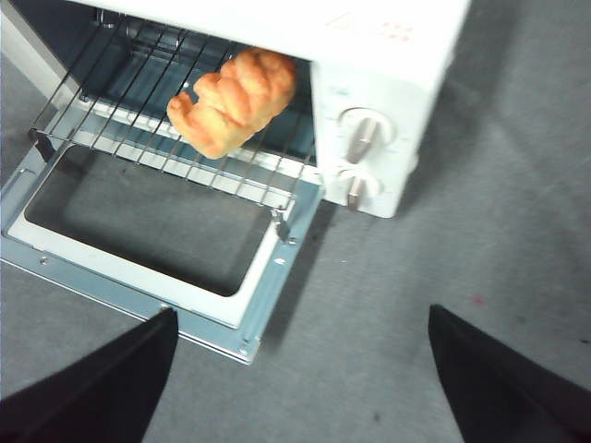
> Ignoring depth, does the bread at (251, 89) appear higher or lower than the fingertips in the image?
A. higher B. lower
A
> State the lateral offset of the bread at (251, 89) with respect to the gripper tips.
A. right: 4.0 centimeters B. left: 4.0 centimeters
B
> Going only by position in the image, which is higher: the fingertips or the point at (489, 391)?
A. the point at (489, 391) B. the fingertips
B
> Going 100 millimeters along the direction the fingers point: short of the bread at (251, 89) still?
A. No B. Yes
B
